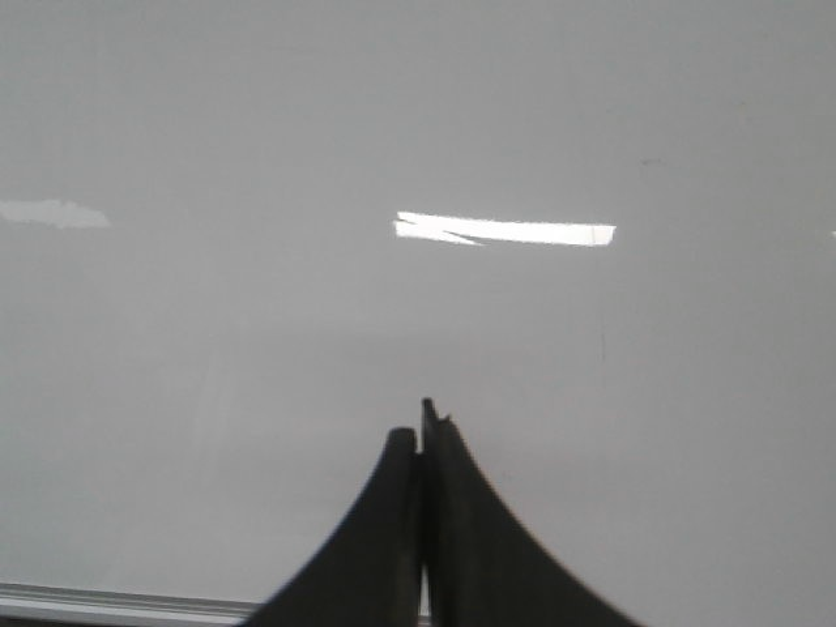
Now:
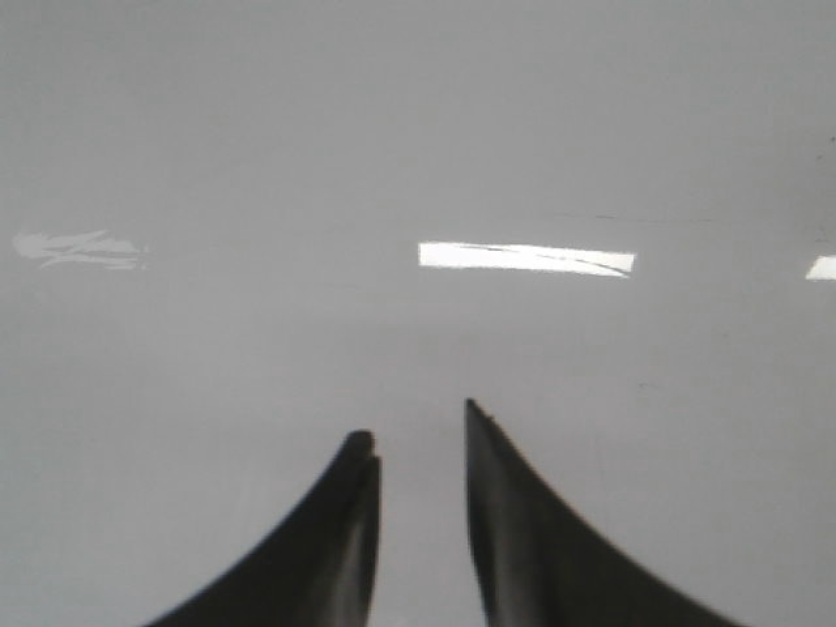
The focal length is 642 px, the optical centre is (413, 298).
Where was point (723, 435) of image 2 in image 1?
[735, 217]
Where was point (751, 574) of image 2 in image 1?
[764, 376]
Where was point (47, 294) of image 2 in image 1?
out of view
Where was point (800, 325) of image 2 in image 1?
[825, 88]
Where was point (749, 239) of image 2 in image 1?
out of view
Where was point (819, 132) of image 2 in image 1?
out of view
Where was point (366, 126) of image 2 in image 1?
out of view
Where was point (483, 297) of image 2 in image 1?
[465, 60]
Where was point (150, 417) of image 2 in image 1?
[75, 207]
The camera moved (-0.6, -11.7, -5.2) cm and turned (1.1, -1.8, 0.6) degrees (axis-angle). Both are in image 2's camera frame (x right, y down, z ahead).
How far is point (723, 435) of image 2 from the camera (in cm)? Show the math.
Match in image 1: (735, 217)
Lens distortion: small
Corrected for the turn = (735, 217) rotated by (-1.1, 1.8, -0.6) degrees = (759, 225)
Shift in y = 225 - 435 = -210 px
Pixels from centre = 225 - 298 = -73 px
Depth = (focal length * move down - pixels from centre * move ahead) / shift = (642 * (-11.7) - (-73) * (-5.2)) / (-210) = (-7511.4 - 379.6) / (-210) = -7891 / (-210) = 37.6 cm
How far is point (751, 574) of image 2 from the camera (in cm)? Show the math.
Match in image 1: (764, 376)
Lens distortion: small
Corrected for the turn = (764, 376) rotated by (-1.1, 1.8, -0.6) degrees = (792, 386)
Shift in y = 386 - 574 = -188 px
Pixels from centre = 386 - 298 = 88 px
Depth = (focal length * move down - pixels from centre * move ahead) / shift = (642 * (-11.7) - 88 * (-5.2)) / (-188) = (-7511.4 - (-457.6)) / (-188) = -7053.8 / (-188) = 37.5 cm
